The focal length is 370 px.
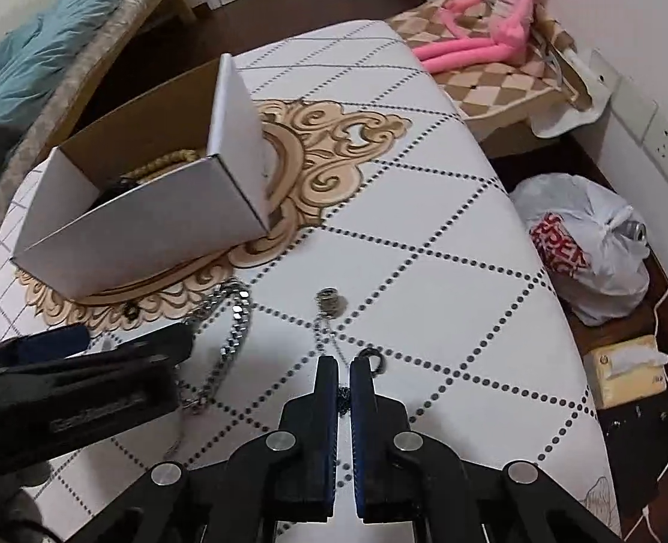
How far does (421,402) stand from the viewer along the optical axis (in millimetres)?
159

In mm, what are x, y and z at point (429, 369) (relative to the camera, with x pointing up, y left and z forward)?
(-46, -44, 165)

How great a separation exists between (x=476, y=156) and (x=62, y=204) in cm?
32.3

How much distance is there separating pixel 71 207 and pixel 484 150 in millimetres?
644

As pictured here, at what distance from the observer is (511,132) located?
0.567 meters

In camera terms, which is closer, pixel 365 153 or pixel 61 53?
pixel 365 153

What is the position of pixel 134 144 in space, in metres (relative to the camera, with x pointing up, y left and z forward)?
(0.108, 0.171, 0.271)

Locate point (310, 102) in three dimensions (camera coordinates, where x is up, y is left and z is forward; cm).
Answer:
(14.0, 2.0, 28.5)

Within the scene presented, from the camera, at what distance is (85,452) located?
0.596 ft

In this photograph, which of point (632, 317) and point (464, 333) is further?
point (632, 317)

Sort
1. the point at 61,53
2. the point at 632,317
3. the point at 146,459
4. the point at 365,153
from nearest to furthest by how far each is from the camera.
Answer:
the point at 146,459, the point at 365,153, the point at 632,317, the point at 61,53

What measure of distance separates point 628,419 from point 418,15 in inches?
37.16

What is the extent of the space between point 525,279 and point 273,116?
0.230 meters

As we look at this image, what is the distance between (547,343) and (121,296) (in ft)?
0.877

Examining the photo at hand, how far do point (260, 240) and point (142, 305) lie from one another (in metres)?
0.094

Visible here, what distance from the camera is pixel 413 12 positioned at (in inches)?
28.79

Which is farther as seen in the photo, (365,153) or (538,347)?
(365,153)

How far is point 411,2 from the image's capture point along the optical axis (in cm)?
126.7

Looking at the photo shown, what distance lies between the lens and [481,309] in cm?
17.2

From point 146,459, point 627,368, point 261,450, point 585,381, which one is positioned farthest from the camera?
point 627,368

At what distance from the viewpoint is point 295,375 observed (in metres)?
0.179

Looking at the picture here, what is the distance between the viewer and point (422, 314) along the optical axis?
17.9 cm

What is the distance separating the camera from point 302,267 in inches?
8.21
